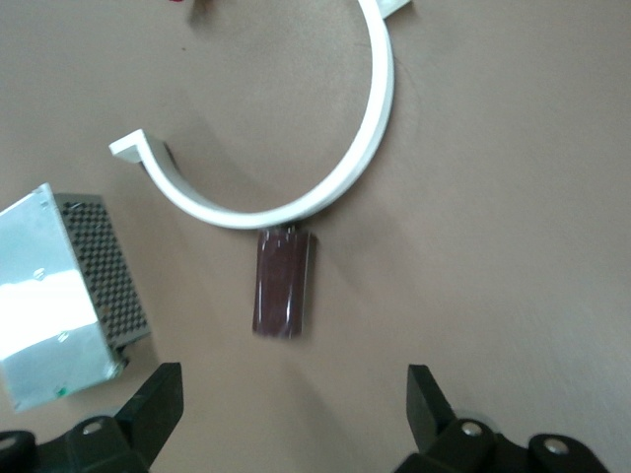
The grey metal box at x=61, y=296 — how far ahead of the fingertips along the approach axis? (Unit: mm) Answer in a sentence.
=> The along-axis distance from the fingertips to the grey metal box at x=61, y=296 works out to 80 mm.
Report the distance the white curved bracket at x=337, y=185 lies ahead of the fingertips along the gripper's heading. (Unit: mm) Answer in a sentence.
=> The forward offset of the white curved bracket at x=337, y=185 from the gripper's fingertips along the gripper's pointing direction is 48 mm.
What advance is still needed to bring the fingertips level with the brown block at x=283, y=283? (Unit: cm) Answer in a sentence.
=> Along the gripper's pointing direction, the brown block at x=283, y=283 lies ahead of the fingertips by 5.8 cm.
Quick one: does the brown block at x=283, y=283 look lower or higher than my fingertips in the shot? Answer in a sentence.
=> In the shot, the brown block at x=283, y=283 appears higher than the fingertips.
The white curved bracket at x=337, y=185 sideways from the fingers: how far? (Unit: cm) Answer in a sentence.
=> The horizontal offset in the image from the tool tip to the white curved bracket at x=337, y=185 is 2.0 cm right.
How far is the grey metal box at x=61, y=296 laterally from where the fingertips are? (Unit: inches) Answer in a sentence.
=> In the left-right direction, the grey metal box at x=61, y=296 is displaced from the claw by 6.1 in left.
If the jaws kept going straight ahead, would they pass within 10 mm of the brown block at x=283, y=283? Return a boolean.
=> false
